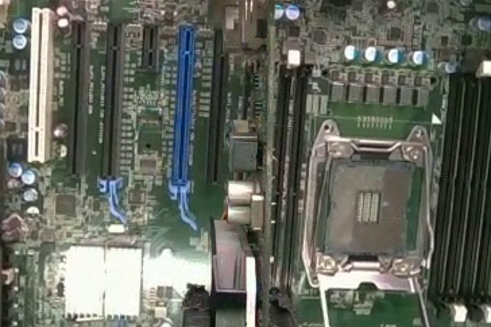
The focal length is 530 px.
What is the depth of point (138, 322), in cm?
32.4
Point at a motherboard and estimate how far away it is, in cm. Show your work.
Position in the image: (140, 130)
Edge pixels: (6, 156), (457, 157)
Span in the image = sqrt((457 - 6)^2 + (157 - 156)^2) = 451 px
True span: about 26.8 cm
Distance = focal length * true span / span in the image = 530 * 26.8 / 451 = 31.5 cm
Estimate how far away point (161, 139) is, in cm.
31.4
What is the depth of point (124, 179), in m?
0.315
